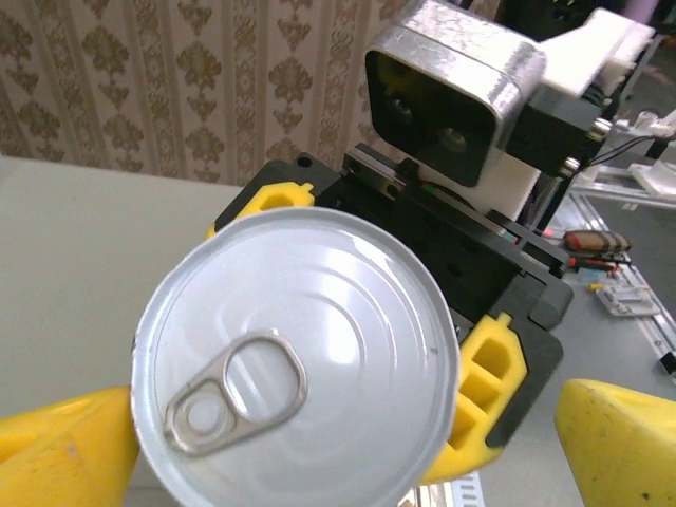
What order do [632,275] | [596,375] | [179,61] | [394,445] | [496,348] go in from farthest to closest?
1. [632,275]
2. [596,375]
3. [179,61]
4. [496,348]
5. [394,445]

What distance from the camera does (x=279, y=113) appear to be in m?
0.67

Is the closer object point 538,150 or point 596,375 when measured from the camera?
point 538,150

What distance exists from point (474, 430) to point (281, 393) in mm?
62

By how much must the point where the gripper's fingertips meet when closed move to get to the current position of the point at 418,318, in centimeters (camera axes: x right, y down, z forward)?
(1.7, -1.9, 0.5)

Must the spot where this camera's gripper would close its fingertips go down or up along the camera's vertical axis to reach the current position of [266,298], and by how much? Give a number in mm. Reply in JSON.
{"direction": "up", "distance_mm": 24}

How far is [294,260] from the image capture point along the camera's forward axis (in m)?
0.10

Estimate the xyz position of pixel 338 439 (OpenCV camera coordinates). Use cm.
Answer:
(-0.1, 4.0, 8.8)

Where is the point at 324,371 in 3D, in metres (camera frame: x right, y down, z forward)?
(-0.004, 0.026, 0.092)

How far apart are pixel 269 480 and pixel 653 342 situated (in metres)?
0.89

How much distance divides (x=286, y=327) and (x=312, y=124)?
634mm

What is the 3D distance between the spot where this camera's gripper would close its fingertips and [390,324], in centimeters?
2.0

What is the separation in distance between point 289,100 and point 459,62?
610 mm

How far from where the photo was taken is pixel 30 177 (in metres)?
0.28

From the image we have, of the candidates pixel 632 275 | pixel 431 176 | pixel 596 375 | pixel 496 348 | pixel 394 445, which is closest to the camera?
pixel 394 445

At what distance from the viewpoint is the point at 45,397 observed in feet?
0.58

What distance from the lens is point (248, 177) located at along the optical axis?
759mm

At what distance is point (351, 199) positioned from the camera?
0.558 ft

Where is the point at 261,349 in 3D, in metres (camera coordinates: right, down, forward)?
(-0.018, 0.021, 0.093)

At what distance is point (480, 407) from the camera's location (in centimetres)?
12.5

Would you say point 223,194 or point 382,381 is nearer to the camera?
point 382,381

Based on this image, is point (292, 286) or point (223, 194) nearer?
point (292, 286)

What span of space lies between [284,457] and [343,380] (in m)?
0.02

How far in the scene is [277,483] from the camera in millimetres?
85

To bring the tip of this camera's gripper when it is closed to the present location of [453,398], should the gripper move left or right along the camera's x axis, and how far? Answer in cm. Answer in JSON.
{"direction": "right", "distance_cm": 2.3}

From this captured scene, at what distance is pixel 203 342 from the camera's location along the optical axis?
0.09 meters

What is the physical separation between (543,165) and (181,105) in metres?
0.68
